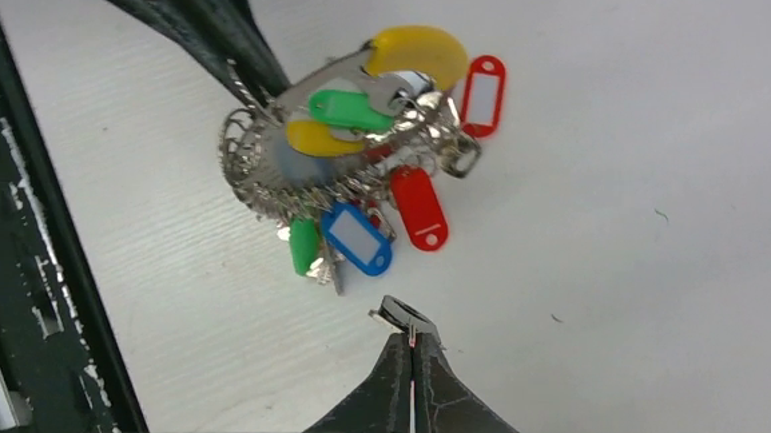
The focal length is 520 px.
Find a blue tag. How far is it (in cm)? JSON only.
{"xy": [345, 225], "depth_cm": 26.5}
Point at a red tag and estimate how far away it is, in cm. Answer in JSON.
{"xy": [413, 191], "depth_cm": 28.3}
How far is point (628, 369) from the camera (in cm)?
28.5
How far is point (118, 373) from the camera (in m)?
0.279
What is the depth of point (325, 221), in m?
0.264
